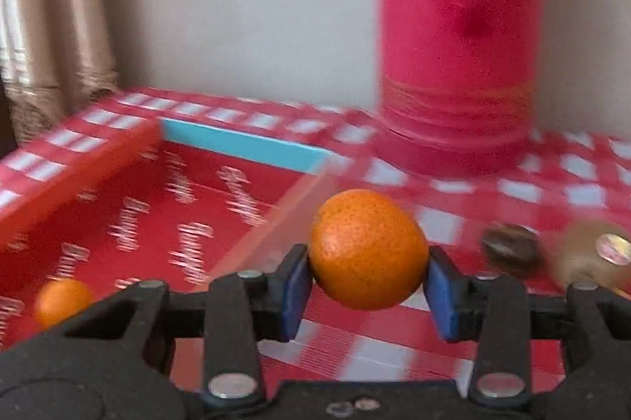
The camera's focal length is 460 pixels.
<question>Can the hand, opened 15 mm, get around the orange at <367, 247>?</question>
<answer>No.</answer>
<question>please estimate depth for the orange at <367, 247></question>
<answer>117 mm.</answer>
